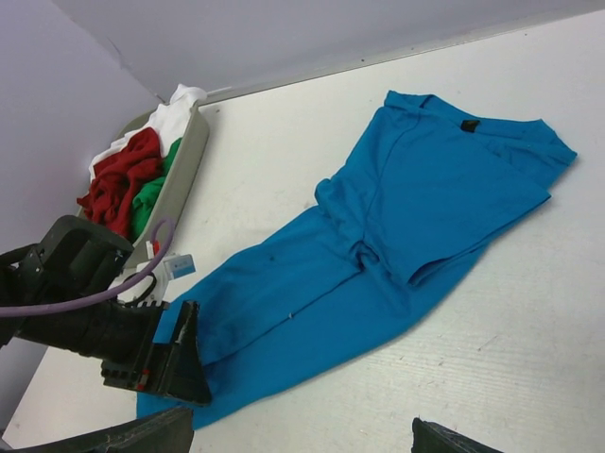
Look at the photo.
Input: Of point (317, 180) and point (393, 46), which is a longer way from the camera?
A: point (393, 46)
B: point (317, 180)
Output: A: point (393, 46)
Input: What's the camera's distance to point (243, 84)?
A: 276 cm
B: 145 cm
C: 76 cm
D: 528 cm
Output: C: 76 cm
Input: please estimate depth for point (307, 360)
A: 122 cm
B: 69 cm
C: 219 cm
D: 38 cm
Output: D: 38 cm
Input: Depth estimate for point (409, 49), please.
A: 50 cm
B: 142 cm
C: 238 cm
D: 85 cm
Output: A: 50 cm
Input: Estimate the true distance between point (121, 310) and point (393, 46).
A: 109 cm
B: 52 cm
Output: B: 52 cm
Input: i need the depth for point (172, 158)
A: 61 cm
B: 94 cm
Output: A: 61 cm
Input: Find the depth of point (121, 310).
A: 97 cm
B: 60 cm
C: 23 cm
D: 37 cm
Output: D: 37 cm
